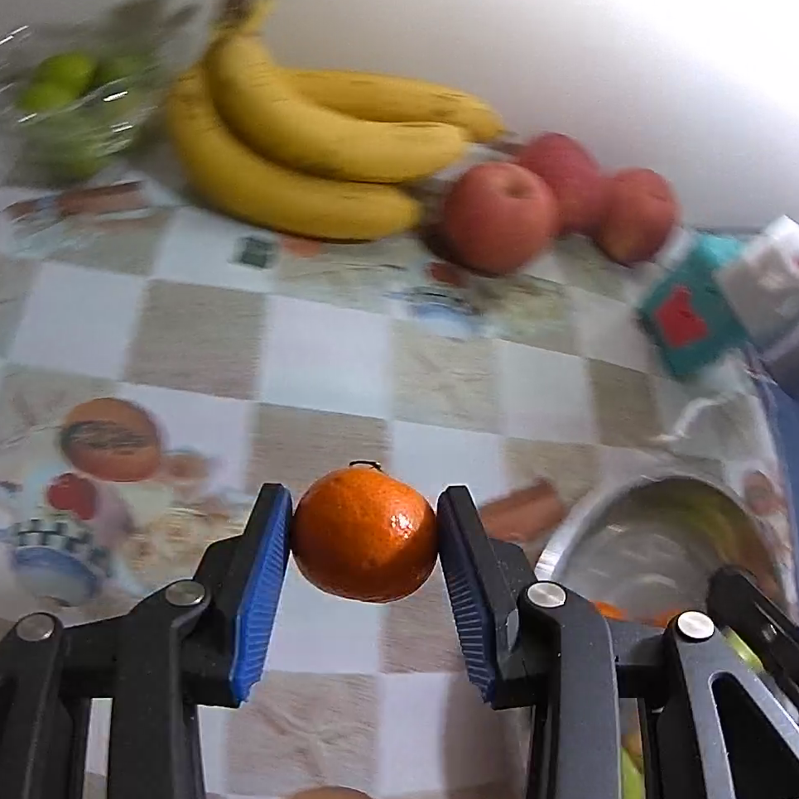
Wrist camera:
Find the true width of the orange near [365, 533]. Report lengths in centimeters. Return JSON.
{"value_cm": 3.4}
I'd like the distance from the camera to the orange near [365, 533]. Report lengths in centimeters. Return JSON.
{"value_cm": 10.4}
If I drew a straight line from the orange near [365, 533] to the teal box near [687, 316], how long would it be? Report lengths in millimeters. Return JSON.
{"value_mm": 320}
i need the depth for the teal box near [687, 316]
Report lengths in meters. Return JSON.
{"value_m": 0.310}
